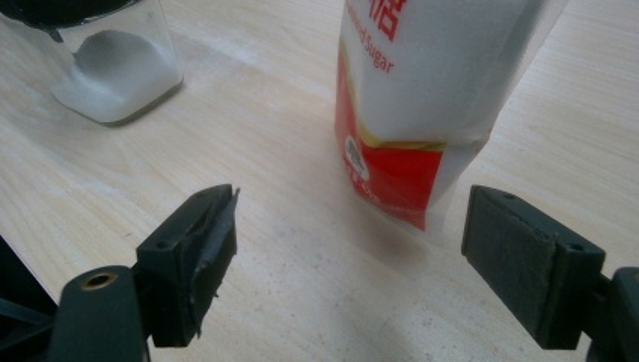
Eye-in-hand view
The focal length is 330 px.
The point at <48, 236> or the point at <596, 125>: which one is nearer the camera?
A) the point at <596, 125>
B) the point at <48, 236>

B) the point at <48, 236>

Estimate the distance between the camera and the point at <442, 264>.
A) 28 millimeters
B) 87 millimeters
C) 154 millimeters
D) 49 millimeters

C) 154 millimeters

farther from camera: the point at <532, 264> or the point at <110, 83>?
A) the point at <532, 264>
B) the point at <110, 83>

B) the point at <110, 83>

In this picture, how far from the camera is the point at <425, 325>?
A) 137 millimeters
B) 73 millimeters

A) 137 millimeters

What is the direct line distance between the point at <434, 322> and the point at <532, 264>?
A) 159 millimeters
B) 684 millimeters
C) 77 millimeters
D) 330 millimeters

C) 77 millimeters

